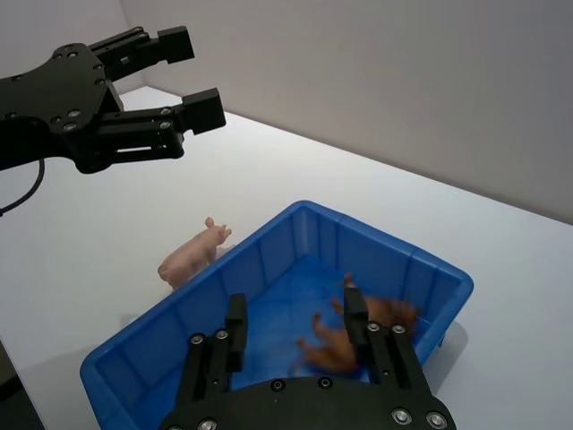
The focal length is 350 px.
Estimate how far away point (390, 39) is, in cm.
44.5
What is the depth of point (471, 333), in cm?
31.3
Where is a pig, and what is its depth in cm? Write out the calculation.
Pixel: (195, 254)
Opposite edges: (166, 282), (225, 225)
Size in the image = √((225 - 166)² + (282 - 225)²) = 82 px
Physical size ≈ 8.4 cm
Distance from the camera = focal length · physical size / size in the image = 350 · 8.4 / 82 = 35.9 cm
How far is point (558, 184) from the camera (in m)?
0.40
